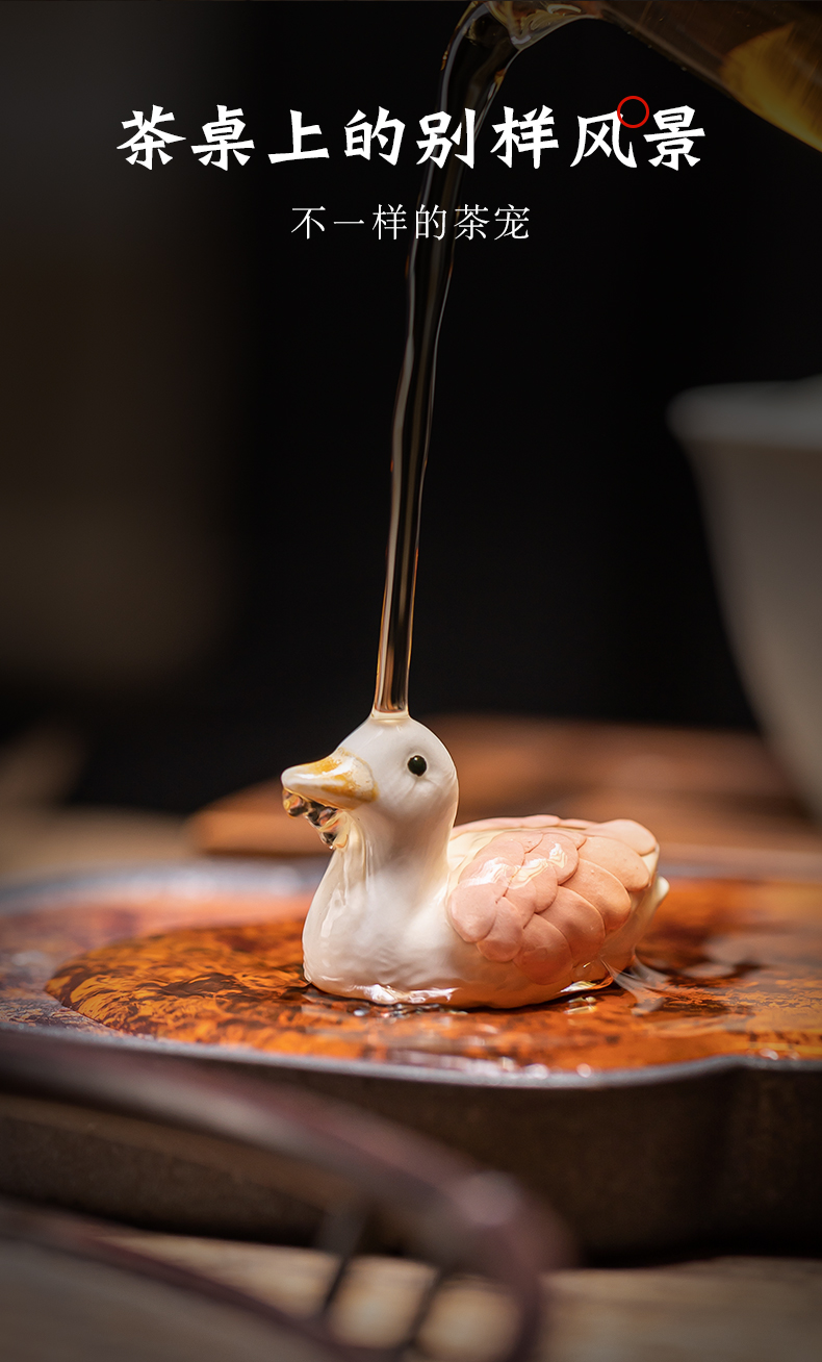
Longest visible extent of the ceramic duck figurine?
About 54 millimetres
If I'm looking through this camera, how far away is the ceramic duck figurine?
About 279 millimetres
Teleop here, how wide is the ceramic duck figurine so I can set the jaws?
About 37 millimetres
